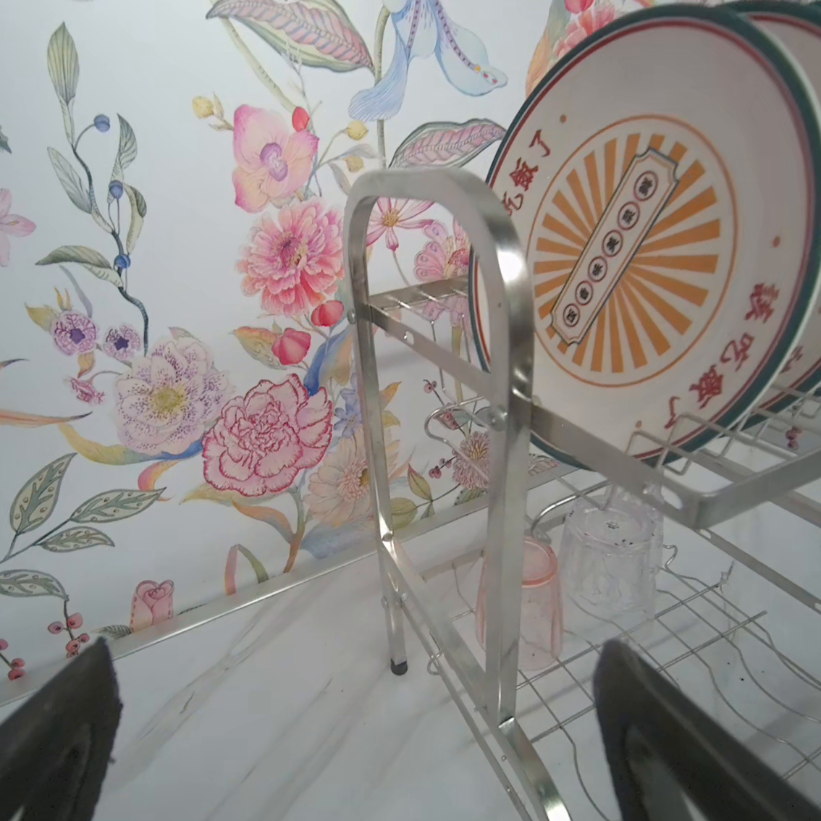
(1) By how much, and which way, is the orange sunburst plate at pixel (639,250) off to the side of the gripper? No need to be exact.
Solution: I'd say 0.14 metres to the right.
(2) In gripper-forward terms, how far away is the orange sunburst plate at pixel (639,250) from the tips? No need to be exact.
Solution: 0.18 metres along the approach axis.
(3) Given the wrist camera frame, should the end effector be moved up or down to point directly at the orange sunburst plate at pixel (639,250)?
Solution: Up.
